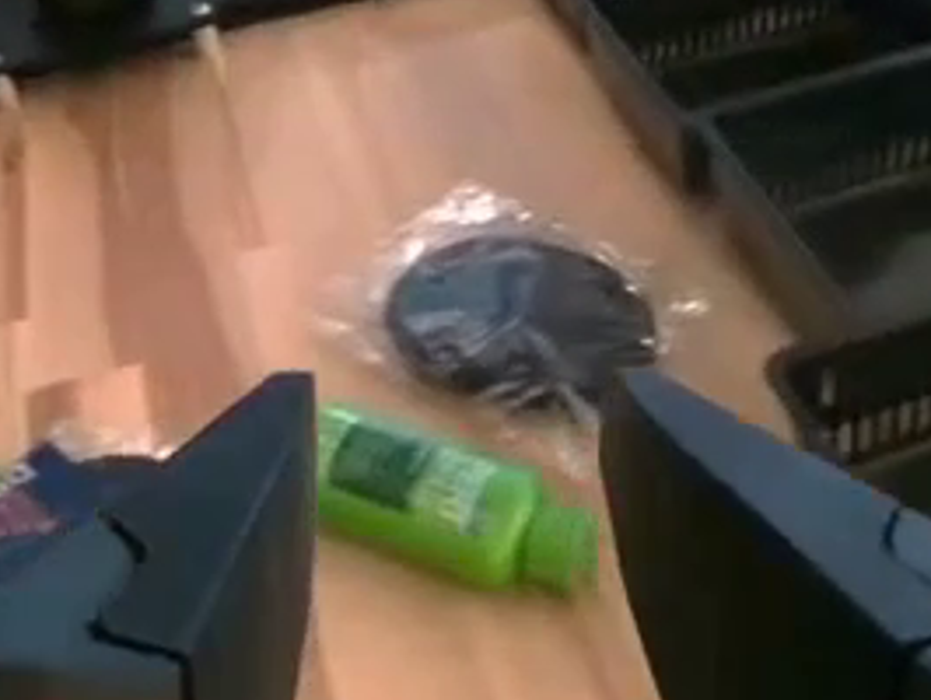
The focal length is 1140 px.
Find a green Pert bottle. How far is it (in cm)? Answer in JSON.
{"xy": [428, 498], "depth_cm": 34.0}
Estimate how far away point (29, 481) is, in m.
0.369
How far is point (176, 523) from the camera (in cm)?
7.3
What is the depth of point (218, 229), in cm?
48.1
